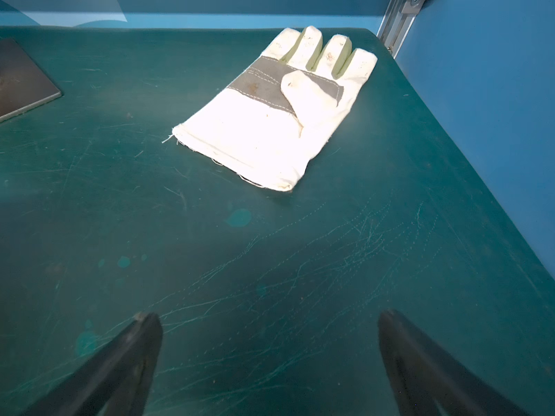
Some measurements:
### What's the z-distance of pixel (412, 66) from the camera?
[A] 59.3 centimetres
[B] 96.4 centimetres
[C] 36.4 centimetres
[D] 156.7 centimetres
C

### Where along the depth axis is pixel (330, 330), counting from the camera?
[A] 16.1 centimetres
[B] 35.1 centimetres
A

### i need the depth for pixel (382, 18)
[A] 39.4 centimetres
[B] 19.6 centimetres
A

